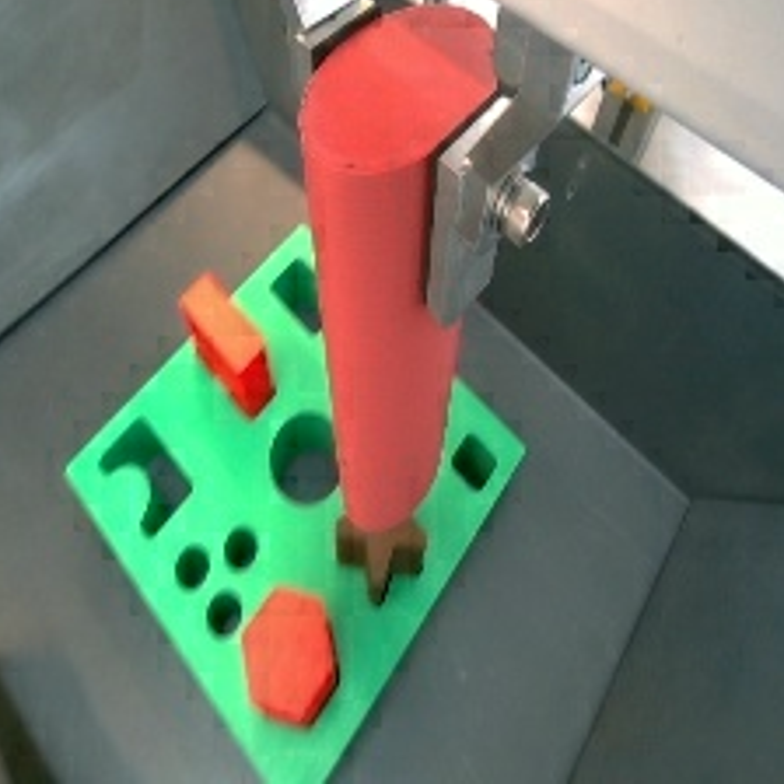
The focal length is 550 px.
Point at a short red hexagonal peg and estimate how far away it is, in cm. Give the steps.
Position in the image: (288, 642)
Edge pixels: (245, 663), (335, 652)
Apparent size = sqrt((335 - 245)^2 + (663 - 652)^2) = 91 px
Physical size: about 4.7 cm
Distance = focal length * physical size / apparent size = 550 * 4.7 / 91 = 28.4 cm
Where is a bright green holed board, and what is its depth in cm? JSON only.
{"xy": [194, 498], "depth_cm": 36.8}
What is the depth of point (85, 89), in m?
0.494
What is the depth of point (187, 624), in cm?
33.6
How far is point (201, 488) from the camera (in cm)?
37.1
